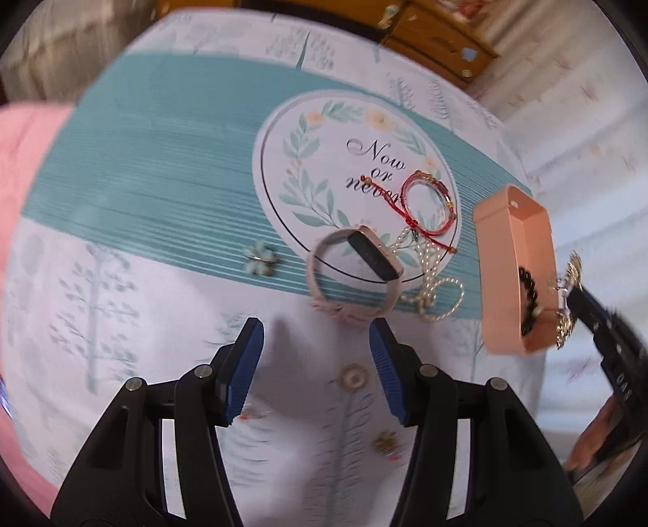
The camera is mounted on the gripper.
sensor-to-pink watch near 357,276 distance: 175 mm.
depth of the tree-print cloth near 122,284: 127 mm.
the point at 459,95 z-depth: 316 mm.
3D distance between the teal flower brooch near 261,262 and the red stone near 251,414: 101 mm.
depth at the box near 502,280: 185 mm.
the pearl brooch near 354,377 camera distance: 156 mm.
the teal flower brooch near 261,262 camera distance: 159 mm.
